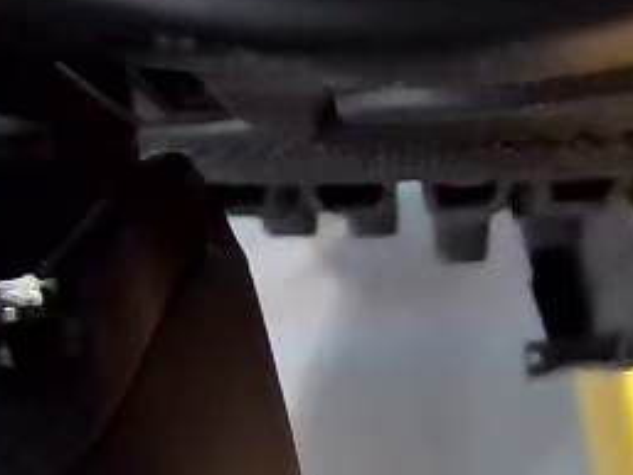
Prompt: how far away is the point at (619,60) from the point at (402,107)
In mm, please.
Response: around 18 mm

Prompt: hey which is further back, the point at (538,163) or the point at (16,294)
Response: the point at (538,163)

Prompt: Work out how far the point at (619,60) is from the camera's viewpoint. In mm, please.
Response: around 58 mm

